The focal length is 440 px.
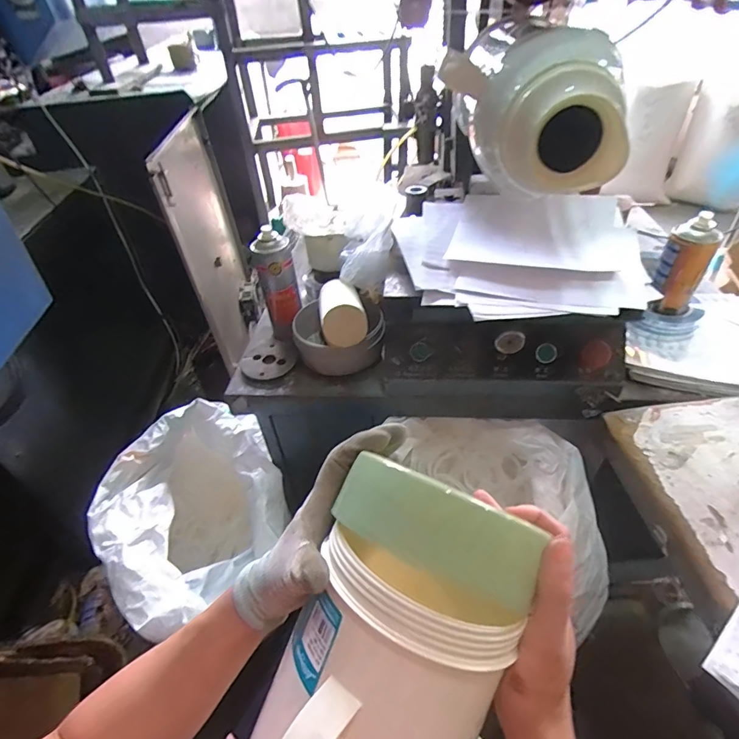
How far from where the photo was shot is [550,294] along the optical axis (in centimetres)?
57.5

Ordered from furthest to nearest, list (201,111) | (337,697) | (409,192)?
(201,111) > (409,192) > (337,697)

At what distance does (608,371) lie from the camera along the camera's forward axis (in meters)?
0.633

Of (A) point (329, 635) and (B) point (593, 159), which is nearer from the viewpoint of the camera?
(A) point (329, 635)

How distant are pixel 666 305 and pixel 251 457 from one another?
773 millimetres

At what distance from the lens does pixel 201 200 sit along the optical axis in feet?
4.197

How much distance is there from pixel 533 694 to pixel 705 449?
415 mm

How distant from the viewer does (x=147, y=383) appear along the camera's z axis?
1.630 meters

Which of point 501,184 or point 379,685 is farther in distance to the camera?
point 501,184

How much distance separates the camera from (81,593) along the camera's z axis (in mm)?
1095

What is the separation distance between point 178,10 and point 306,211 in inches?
39.65

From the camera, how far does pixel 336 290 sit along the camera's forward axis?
2.545 feet

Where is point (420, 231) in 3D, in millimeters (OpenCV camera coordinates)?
(82, -220, 694)

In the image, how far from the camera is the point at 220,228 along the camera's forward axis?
1.449 metres

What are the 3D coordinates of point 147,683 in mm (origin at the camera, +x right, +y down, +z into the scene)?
(-181, 255, 354)

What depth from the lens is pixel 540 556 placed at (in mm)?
276

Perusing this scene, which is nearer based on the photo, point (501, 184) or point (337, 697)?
point (337, 697)

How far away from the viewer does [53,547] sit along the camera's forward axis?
3.400ft

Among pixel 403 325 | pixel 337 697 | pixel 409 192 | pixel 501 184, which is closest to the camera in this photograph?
pixel 337 697

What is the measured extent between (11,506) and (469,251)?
1.079 meters

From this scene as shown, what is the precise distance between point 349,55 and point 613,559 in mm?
1716

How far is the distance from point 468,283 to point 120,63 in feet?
5.633

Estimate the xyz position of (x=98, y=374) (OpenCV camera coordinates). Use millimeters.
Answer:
(-917, 18, 1475)
